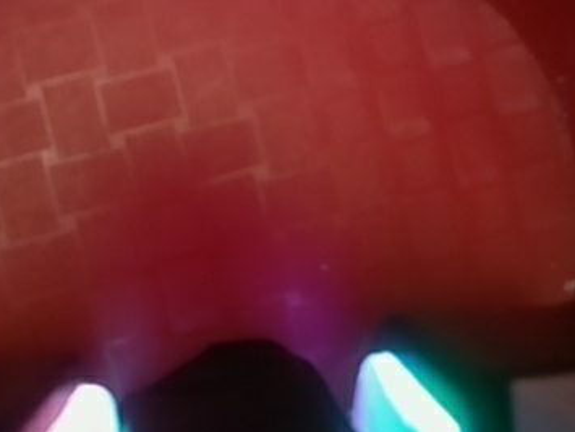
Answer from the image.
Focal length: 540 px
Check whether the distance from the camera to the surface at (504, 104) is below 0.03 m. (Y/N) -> N
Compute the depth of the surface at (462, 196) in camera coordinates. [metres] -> 0.074 m
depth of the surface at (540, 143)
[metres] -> 0.076 m
